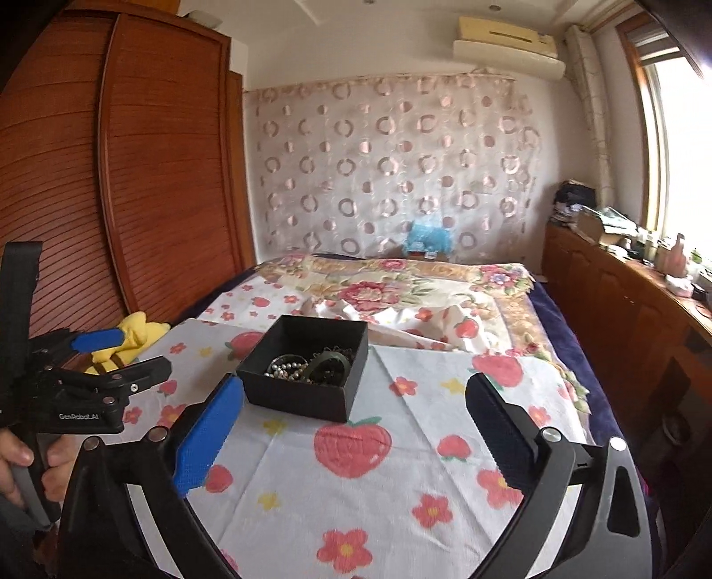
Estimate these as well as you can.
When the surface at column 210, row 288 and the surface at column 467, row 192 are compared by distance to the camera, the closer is the surface at column 210, row 288.
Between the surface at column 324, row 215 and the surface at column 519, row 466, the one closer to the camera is the surface at column 519, row 466.
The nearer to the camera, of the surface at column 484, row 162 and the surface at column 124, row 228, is the surface at column 124, row 228.
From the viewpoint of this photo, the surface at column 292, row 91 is 1.70 m away.
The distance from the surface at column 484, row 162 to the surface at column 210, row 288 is 1.95 m.
